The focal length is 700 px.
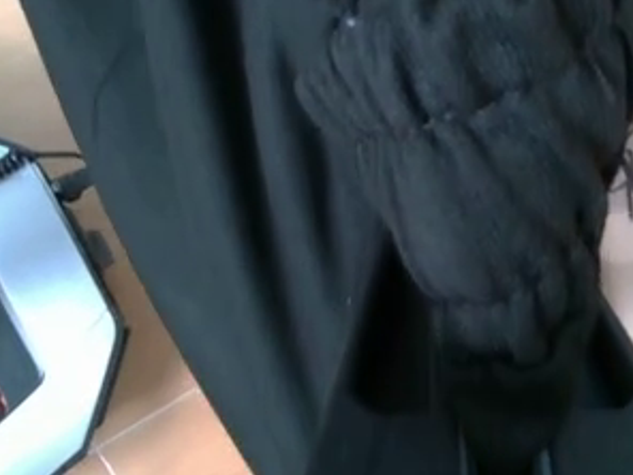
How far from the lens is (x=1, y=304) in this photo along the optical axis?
866mm

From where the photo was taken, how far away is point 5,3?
114.5 cm

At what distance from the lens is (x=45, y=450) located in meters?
0.85

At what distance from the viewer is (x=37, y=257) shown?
87.6 cm

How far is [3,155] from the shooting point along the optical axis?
870 mm

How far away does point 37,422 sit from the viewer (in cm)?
84.5

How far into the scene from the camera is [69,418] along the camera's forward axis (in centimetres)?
85.4

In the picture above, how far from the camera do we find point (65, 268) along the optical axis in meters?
0.88
